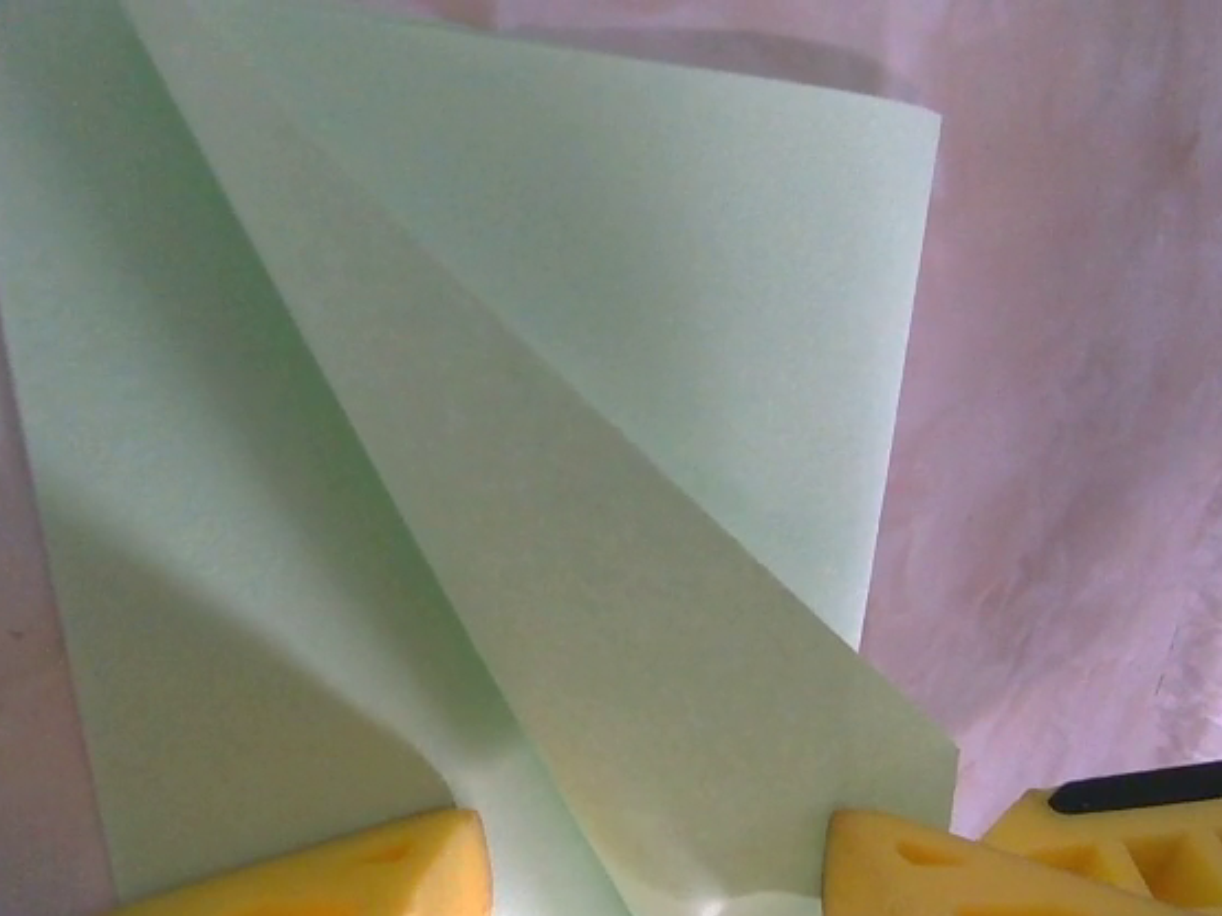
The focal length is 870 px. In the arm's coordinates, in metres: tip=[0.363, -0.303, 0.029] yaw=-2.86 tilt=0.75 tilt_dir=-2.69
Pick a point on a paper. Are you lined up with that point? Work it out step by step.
Paper: pixel (699, 716)
Where the gripper would land if lowered straight down: (651, 852)
Error right in the picture ≈ 0.003 m
Error up in the picture ≈ 0.018 m
Picture right, in the arm's axes = (cos(yaw), sin(yaw)) = (cos(-2.86), sin(-2.86)) = (-0.961, -0.278)
Picture up, in the arm's axes = (-sin(yaw), cos(yaw)) = (0.278, -0.961)
Move = error right * picture right + error up * picture up = 0.003 * (-0.961, -0.278) + 0.018 * (0.278, -0.961) = (0.002, -0.018) m
Goal = tip + move = (0.363, -0.303) + (0.002, -0.018) = (0.365, -0.321) m
Length of the move = sqrt(0.002^2 + (-0.018)^2) = 0.018 m
Lined up (within 0.02 m)? 0.018 < 0.02, so yes
